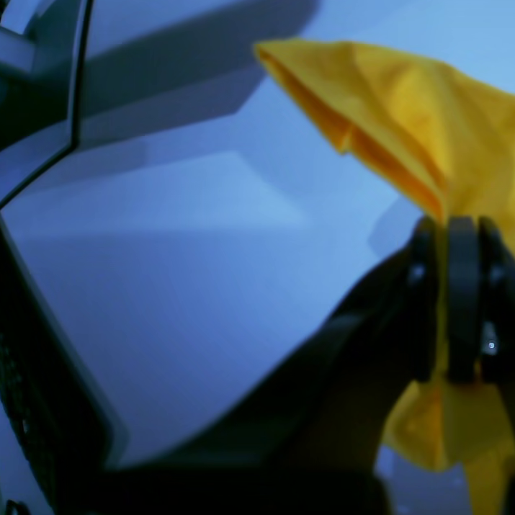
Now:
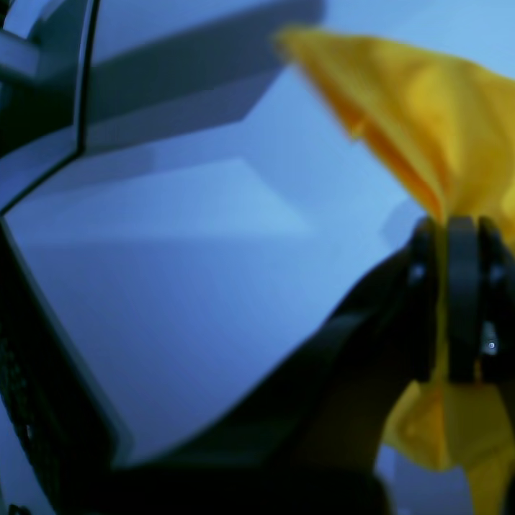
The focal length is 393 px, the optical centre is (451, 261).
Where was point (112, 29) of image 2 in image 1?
[105, 25]
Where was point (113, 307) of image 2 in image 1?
[109, 304]
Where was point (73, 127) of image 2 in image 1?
[67, 122]
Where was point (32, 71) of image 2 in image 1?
[28, 67]
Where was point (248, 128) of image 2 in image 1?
[244, 122]
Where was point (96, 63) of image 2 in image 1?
[89, 57]
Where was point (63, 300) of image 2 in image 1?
[59, 296]
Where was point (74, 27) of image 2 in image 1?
[68, 20]
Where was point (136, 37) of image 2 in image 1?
[130, 30]
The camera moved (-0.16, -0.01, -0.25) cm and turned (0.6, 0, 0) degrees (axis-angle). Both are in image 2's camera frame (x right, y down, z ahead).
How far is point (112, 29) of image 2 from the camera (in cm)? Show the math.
Same point in image 1: (105, 25)
Lens distortion: too large to triangulate
Estimated depth ≈ 40.8 cm
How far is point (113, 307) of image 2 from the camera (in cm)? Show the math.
Same point in image 1: (109, 304)
Lens distortion: too large to triangulate
Estimated depth ≈ 35.6 cm
